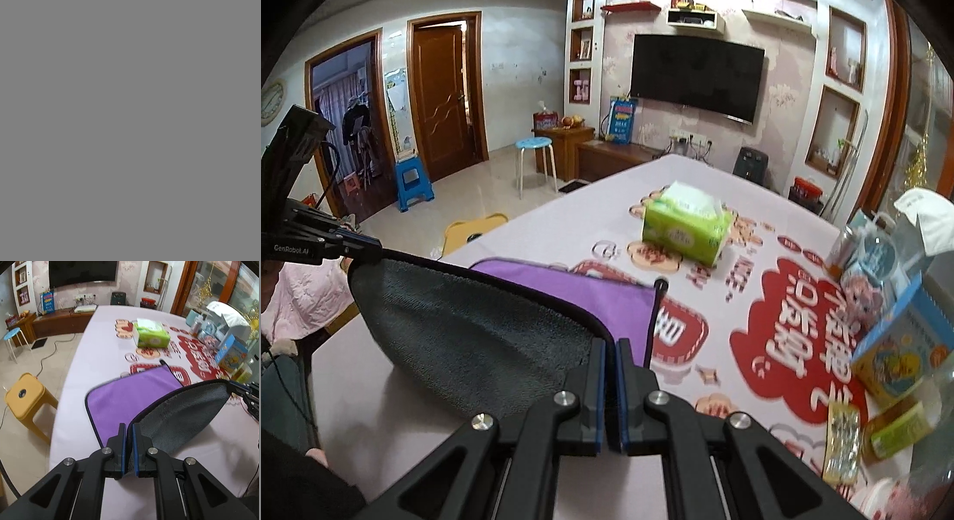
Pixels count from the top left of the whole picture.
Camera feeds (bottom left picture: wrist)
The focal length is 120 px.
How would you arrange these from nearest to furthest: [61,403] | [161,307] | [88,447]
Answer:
[88,447]
[61,403]
[161,307]

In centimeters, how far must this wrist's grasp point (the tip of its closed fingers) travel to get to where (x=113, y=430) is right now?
14.6

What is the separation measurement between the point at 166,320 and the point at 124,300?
4.145 feet

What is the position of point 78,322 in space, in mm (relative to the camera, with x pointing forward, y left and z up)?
(1569, 776, 1066)

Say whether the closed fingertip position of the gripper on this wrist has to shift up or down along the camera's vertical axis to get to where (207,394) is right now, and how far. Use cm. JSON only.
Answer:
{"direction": "up", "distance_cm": 3.5}

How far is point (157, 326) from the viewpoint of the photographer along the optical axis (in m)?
0.452

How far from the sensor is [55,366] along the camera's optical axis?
1.311m

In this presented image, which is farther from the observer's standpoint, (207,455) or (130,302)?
(130,302)

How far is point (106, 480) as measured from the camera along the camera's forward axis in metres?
0.200

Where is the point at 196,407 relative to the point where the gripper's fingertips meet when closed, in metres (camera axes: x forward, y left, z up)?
(0.048, -0.113, 0.015)

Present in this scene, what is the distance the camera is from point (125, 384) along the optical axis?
13.33 inches

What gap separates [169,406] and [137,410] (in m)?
0.146

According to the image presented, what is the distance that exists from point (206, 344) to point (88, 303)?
78.23 inches

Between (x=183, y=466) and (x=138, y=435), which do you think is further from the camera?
(x=138, y=435)

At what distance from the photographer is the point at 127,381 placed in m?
0.346

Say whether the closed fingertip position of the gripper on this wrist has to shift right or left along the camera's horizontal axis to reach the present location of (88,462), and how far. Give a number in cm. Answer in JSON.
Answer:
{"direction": "left", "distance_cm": 2.1}

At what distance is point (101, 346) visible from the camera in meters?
0.433

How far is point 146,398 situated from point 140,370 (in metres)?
0.103

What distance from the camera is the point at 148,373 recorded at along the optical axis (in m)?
0.374

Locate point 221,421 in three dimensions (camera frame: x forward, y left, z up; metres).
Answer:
(0.319, -0.312, -0.101)

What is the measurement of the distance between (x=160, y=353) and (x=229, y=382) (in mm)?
309

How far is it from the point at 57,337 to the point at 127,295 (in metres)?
1.373

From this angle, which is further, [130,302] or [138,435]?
[130,302]

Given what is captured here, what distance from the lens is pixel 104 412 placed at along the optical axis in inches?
11.20

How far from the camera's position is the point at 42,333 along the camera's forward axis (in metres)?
1.575

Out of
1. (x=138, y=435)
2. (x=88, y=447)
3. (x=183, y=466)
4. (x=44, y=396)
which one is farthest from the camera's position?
(x=44, y=396)

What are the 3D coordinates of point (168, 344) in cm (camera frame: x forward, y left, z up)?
(46.3, -16.0, 19.1)
